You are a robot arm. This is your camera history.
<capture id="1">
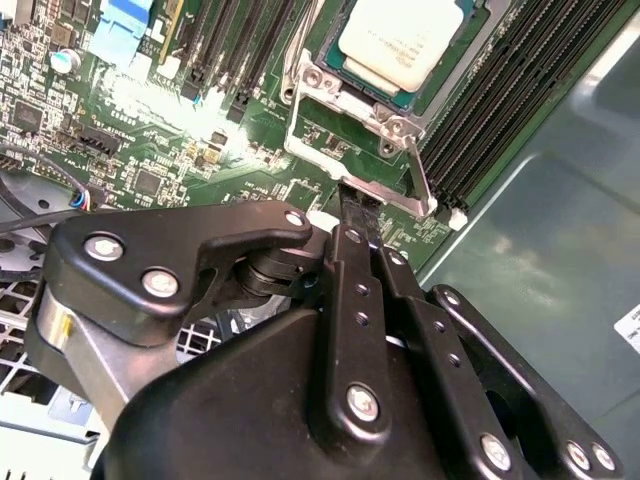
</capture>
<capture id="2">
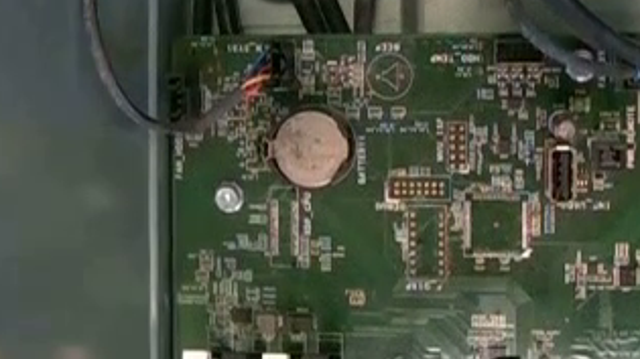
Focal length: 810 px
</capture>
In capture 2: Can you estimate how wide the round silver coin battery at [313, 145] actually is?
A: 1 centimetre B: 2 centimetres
B

